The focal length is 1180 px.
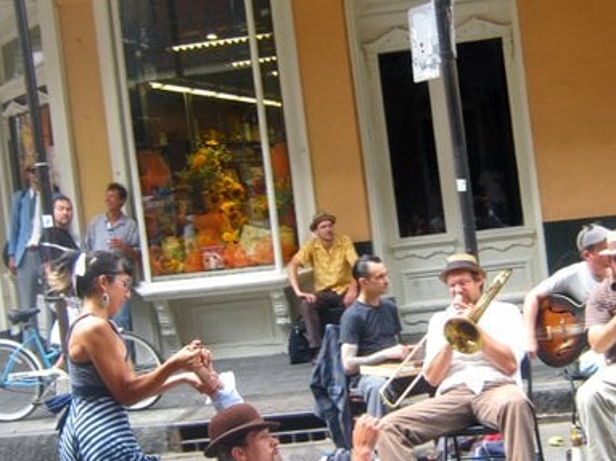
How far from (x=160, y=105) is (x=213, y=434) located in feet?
22.5

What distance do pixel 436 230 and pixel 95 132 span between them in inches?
133

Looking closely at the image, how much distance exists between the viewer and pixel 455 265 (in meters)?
6.42

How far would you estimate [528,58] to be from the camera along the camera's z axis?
34.1 feet

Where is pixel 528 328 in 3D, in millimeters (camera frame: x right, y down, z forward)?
(1287, 574, 6835)

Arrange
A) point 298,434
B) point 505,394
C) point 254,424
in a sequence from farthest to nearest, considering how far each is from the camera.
1. point 298,434
2. point 505,394
3. point 254,424

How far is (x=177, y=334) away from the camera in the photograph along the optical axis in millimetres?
11290

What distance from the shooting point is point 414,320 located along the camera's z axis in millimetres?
11039

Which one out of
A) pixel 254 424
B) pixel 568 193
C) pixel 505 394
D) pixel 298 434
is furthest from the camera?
pixel 568 193

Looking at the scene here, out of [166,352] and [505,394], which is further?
[166,352]

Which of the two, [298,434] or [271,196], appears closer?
[298,434]

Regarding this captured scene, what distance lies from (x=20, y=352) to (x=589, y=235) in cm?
491

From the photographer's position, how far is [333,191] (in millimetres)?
10856

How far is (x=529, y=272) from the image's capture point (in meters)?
10.9

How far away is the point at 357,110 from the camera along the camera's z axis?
35.5 feet

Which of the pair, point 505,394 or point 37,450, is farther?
point 37,450

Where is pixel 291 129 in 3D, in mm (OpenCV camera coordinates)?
(-146, -930, 10844)

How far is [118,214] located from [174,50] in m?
1.61

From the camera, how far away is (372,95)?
36.6 feet

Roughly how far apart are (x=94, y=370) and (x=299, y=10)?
665 cm

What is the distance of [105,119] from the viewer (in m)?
11.3

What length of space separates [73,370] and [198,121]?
6414mm

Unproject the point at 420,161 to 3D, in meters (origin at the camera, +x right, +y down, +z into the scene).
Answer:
(1.07, -0.66, 11.17)
